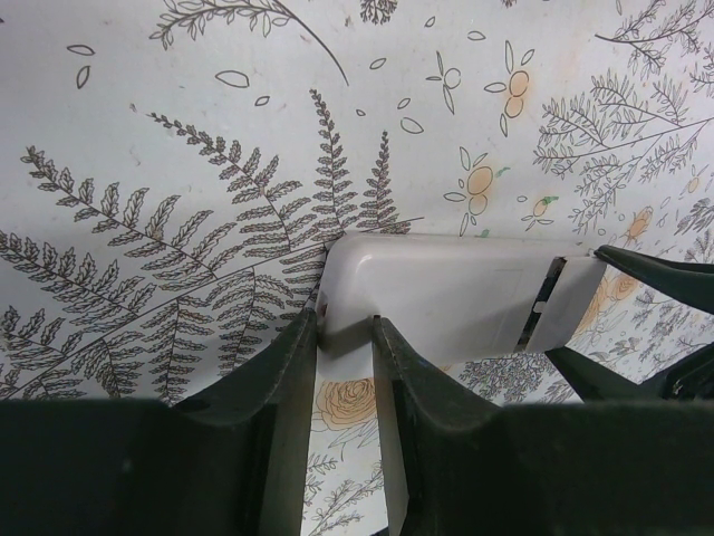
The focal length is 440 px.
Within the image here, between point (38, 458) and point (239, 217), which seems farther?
point (239, 217)

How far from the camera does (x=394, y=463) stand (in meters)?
0.08

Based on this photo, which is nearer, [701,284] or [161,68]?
[161,68]

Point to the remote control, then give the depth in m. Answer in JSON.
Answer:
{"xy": [446, 290], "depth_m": 0.159}

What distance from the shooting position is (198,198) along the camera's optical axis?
0.12 meters

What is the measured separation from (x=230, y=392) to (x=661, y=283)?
0.535ft

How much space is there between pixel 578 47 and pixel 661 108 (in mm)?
74

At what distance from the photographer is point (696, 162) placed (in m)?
0.24

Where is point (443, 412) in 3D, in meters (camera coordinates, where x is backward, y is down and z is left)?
(-0.070, 0.022, -0.015)

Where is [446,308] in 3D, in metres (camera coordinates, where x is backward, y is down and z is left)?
(-0.163, 0.014, -0.037)

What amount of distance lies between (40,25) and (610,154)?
0.22m

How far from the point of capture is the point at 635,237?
0.803 ft

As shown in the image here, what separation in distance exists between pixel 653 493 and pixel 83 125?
120mm

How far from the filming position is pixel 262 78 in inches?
4.55

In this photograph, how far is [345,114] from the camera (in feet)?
0.43

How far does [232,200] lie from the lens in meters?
0.12

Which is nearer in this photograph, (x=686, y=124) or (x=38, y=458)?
(x=38, y=458)

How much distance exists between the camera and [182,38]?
0.338 feet
